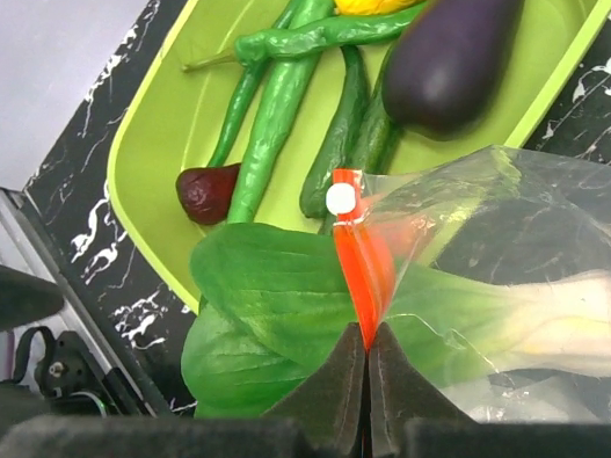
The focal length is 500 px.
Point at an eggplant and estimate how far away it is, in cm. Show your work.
Location: (456, 52)
Edge pixels: (403, 33), (505, 67)
Apparent span = sqrt((505 - 403)^2 + (67 - 33)^2) = 108 px
Actual span ≈ 7.0 cm
Distance from the camera = focal length * actual span / apparent span = 500 * 7.0 / 108 = 32.4 cm
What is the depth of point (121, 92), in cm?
52.5
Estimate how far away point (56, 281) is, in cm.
53.2
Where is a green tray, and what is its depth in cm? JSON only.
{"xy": [154, 133], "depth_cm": 41.9}
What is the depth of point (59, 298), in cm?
23.3
